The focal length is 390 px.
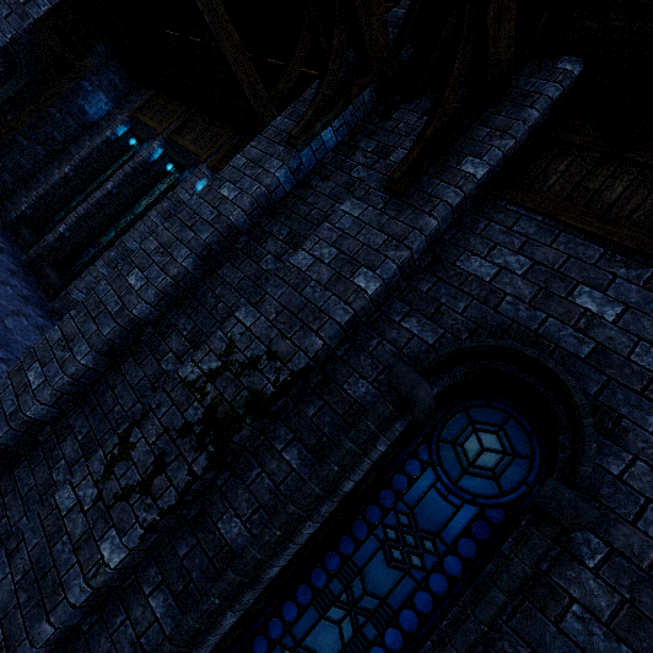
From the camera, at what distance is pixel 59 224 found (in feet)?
41.6

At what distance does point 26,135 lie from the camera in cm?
1450

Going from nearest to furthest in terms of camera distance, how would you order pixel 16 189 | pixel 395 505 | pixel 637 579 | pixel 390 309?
1. pixel 637 579
2. pixel 395 505
3. pixel 390 309
4. pixel 16 189

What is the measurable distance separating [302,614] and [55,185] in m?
16.3

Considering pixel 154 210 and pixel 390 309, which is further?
pixel 154 210

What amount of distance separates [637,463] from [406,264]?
222 centimetres

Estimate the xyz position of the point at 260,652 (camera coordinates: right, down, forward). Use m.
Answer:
(-0.51, 2.56, 3.04)

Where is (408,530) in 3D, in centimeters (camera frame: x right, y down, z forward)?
(66, 163, 307)

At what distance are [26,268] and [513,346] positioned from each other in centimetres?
1428

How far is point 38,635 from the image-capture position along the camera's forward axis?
299 centimetres

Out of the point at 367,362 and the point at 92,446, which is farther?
the point at 92,446

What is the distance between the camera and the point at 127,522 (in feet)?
10.4

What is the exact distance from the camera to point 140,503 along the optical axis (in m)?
3.20

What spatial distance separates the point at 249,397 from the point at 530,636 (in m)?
2.46

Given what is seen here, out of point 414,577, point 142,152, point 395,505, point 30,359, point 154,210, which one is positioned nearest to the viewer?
point 414,577

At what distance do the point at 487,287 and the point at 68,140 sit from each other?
1758cm

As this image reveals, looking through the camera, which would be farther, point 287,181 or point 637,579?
point 287,181

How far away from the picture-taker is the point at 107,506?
130 inches

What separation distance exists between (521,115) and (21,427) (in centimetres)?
593

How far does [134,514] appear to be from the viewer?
317cm

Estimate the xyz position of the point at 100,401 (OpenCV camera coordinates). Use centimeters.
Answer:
(-242, 81, 431)

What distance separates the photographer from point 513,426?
314 cm

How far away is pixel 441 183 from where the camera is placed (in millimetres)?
3665
